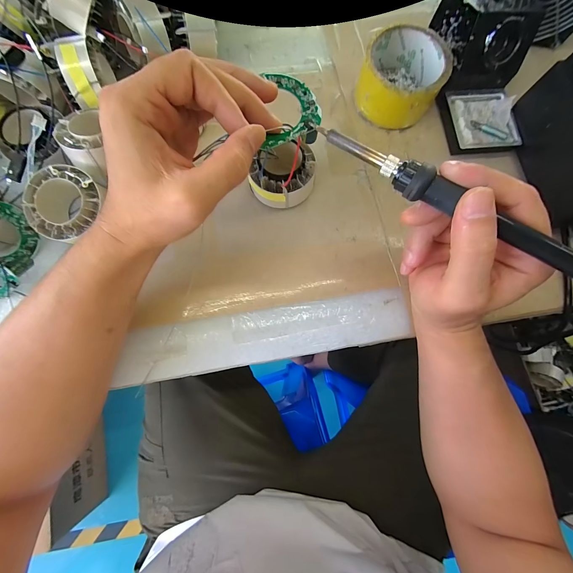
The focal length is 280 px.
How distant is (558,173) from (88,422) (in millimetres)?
480

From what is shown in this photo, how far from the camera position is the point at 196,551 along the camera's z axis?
0.918 ft

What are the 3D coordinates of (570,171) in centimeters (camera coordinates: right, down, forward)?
(26.1, -10.6, 25.3)

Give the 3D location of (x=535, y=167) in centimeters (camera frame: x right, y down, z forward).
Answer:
(25.7, -12.3, 28.4)

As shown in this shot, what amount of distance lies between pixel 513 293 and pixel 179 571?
36.9 centimetres

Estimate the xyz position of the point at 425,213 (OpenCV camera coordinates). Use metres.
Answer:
(0.092, -0.048, 0.181)

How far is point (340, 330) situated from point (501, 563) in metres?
0.241

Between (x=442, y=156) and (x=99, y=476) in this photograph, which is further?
(x=99, y=476)

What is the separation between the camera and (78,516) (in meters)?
0.765

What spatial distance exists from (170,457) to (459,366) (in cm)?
38.7

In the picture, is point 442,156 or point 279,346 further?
point 442,156

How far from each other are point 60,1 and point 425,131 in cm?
36.2

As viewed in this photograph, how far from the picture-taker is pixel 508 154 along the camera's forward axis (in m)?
0.307

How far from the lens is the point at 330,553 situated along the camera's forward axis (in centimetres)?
29.7

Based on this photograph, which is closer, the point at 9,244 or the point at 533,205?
the point at 533,205

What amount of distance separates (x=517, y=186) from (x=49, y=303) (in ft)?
0.979

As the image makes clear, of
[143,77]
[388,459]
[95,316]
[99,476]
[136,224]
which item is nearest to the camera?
[143,77]

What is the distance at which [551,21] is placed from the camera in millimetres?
308

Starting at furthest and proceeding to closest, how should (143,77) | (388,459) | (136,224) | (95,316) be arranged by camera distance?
(388,459)
(95,316)
(136,224)
(143,77)

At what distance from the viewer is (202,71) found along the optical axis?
0.504 feet

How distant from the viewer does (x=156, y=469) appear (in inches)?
15.45

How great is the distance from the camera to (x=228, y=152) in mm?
159

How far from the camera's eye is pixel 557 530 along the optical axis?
0.244m
